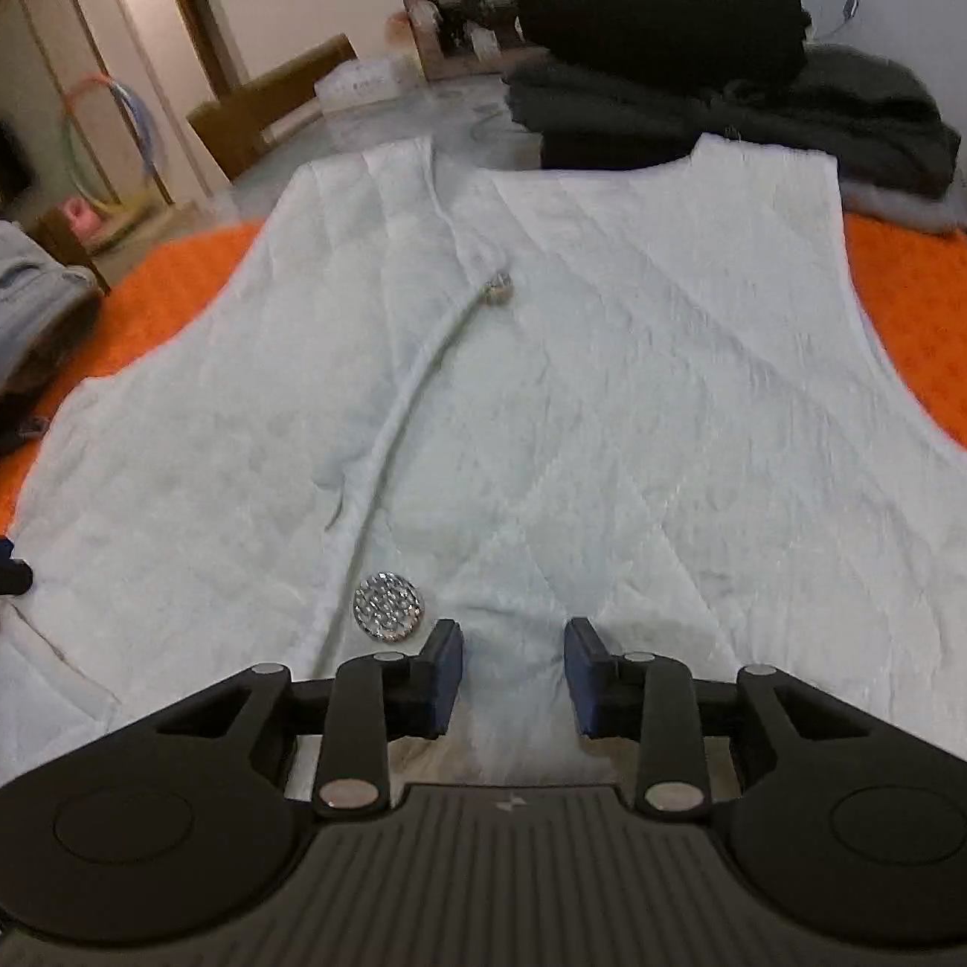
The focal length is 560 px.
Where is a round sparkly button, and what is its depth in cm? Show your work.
Pixel: (387, 607)
Opposite edges: (364, 630), (411, 582)
Size in pixels = sqrt((411 - 364)**2 + (630 - 582)**2) = 67 px
Physical size ~ 2.2 cm
Depth = focal length * physical size / size in pixels = 560 * 2.2 / 67 = 18.4 cm
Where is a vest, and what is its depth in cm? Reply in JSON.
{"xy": [602, 387], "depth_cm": 21.4}
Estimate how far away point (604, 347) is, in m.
0.228
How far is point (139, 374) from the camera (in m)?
0.298
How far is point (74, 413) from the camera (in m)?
0.280
